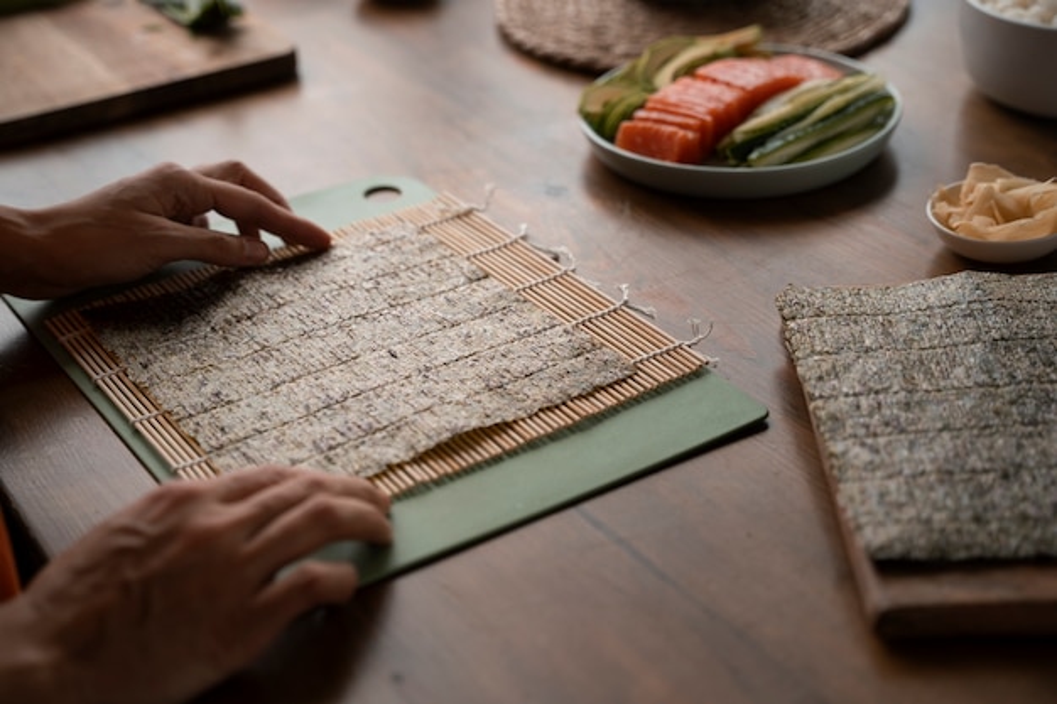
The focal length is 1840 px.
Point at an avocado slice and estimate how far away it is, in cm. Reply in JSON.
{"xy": [708, 53], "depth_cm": 113.2}
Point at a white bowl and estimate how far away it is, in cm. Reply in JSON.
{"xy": [748, 176], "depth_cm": 101.4}
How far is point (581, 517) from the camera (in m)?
0.797
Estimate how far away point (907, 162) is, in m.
1.071
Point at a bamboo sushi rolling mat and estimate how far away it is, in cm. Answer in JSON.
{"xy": [456, 449], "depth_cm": 82.9}
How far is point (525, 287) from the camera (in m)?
0.946
